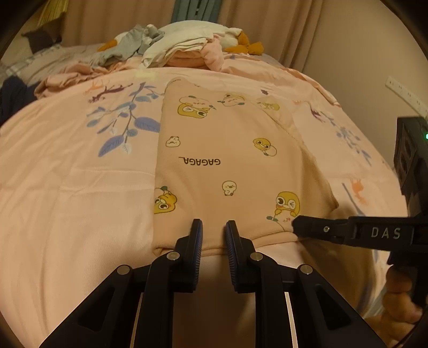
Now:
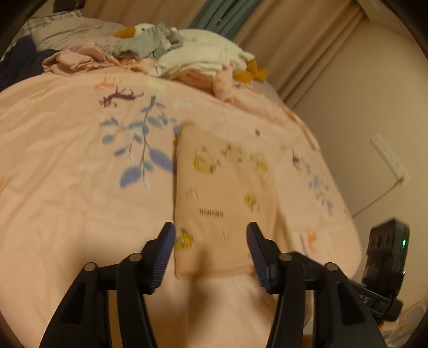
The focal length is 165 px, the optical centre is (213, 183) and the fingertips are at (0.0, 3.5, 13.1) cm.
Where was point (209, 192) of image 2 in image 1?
[199, 136]
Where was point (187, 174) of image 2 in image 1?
[168, 122]
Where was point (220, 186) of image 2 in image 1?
[215, 129]
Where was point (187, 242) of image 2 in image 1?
[169, 203]
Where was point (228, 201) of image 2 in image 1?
[227, 146]
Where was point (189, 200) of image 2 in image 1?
[168, 149]
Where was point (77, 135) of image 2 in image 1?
[65, 129]
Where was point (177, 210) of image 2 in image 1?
[157, 165]
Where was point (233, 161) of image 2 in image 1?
[233, 105]
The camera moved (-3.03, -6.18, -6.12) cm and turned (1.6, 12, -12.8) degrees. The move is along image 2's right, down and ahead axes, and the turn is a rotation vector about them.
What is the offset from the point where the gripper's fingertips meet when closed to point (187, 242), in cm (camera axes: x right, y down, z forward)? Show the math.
Same point in image 1: (169, 203)
Lens distortion: small
Corrected for the turn = (169, 203) rotated by (-1.6, -12, 12.8) degrees = (125, 194)
Disparity in x = 125 − 187 = -62 px
Pixels from centre = 125 − 213 = -88 px
Depth = (focal length × move right − pixels from centre × move ahead) / disparity = (165 × (-3.03) − (-88) × (-6.12)) / (-62) = (-499.95 − 538.56) / (-62) = -1038.51 / (-62) = 16.8 cm
Right of the camera ≈ -2.9 cm
Down from the camera ≈ 6.4 cm
Offset = (right, down, depth) − fingertips = (-2.9, 6.4, 16.8) − (0.0, 3.5, 13.1) = (-2.9, 2.9, 3.7) cm
Would closing now pinch that exact spot? no
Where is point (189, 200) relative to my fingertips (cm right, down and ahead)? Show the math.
Same point in image 1: (168, 149)
Lens distortion: small
Corrected for the turn = (168, 149) rotated by (-1.6, -12, 12.8) degrees = (138, 137)
Disparity in y = 137 − 200 = -63 px
Pixels from centre = 137 − 183 = -46 px
Depth = (focal length × move down − pixels from centre × move ahead) / disparity = (165 × (-6.18) − (-46) × (-6.12)) / (-63) = (-1019.7 − 281.52) / (-63) = -1301.22 / (-63) = 20.7 cm
Right of the camera = (x − centre x) × depth / focal length = (189 − 213) × 20.7 / 165 = -3.0 cm
Down from the camera = (y − centre y) × depth / focal length = (200 − 183) × 20.7 / 165 = 2.1 cm
Offset = (right, down, depth) − fingertips = (-3.0, 2.1, 20.7) − (0.0, 3.5, 13.1) = (-3.0, -1.4, 7.6) cm
Would closing now pinch that exact spot? no
